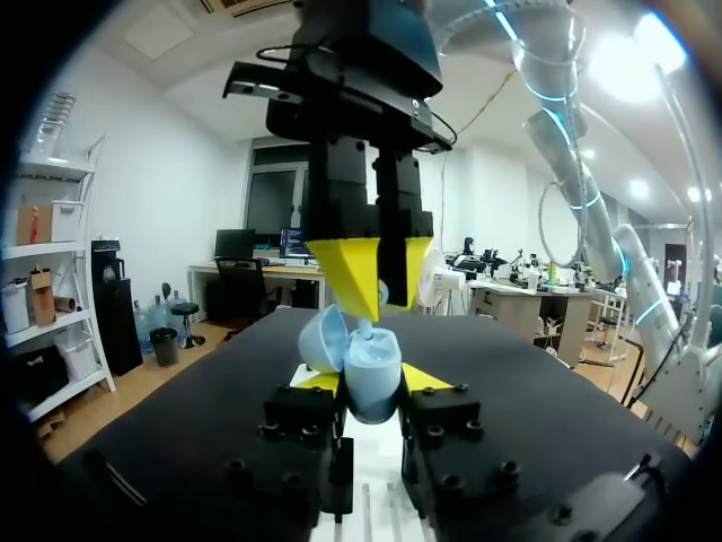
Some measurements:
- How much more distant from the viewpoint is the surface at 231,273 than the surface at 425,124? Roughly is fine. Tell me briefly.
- That's about 1.6 m.
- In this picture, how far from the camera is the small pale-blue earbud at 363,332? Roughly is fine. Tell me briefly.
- 0.1 m from the camera.
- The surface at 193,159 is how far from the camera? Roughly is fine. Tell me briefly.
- It's roughly 1.8 m from the lens.
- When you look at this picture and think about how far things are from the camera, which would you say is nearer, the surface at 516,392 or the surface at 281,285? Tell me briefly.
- Pretty sure it's the surface at 516,392.
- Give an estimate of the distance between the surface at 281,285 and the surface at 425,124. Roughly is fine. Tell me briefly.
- Around 2.3 m.
